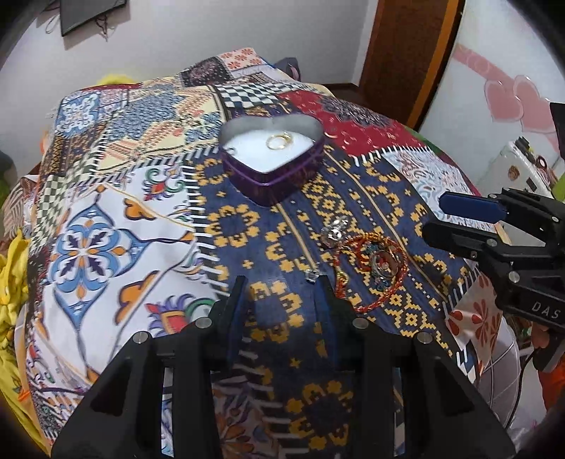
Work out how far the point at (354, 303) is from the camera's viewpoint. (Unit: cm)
~12.6cm
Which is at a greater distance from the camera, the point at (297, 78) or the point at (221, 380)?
The point at (297, 78)
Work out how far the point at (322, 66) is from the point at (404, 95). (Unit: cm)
~73.9cm
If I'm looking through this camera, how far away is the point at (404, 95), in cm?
~134.8cm
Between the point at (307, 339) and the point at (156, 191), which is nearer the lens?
The point at (307, 339)
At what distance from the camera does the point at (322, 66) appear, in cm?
~147.6cm
